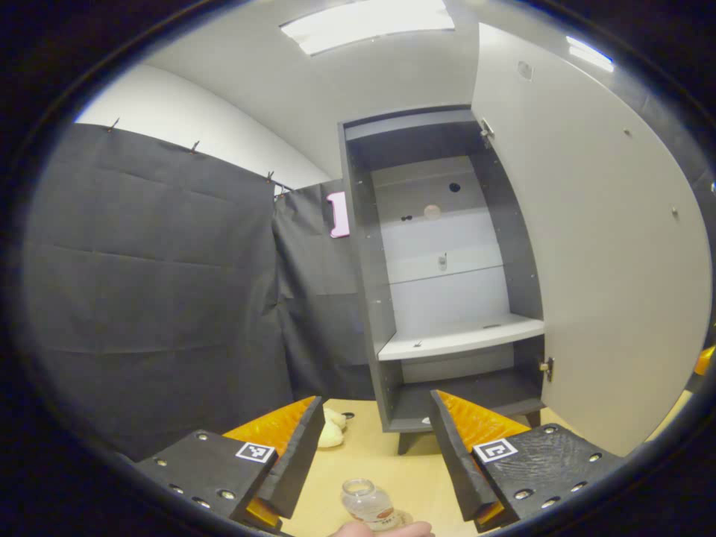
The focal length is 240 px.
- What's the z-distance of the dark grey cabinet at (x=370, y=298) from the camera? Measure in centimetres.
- Roughly 47.0 cm from the viewpoint.
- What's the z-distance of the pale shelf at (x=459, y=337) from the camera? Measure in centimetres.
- Roughly 46.1 cm from the viewpoint.
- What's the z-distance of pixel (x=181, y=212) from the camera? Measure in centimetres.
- Roughly 83.2 cm from the viewpoint.
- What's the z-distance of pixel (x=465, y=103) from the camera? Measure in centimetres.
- Roughly 44.2 cm from the viewpoint.
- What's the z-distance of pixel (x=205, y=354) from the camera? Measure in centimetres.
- Roughly 77.9 cm from the viewpoint.
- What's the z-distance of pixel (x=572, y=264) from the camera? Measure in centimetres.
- Roughly 25.3 cm from the viewpoint.
